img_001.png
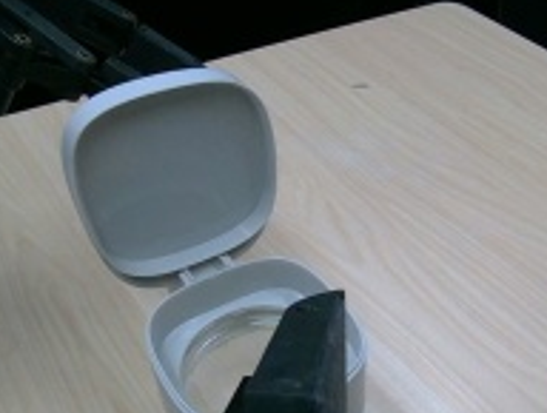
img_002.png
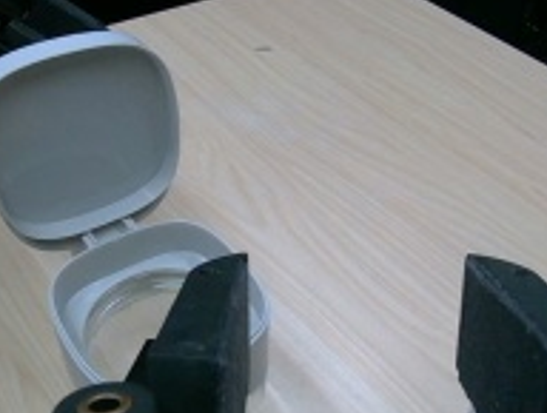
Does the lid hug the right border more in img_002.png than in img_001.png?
No.
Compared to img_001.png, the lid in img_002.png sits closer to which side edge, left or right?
Left.
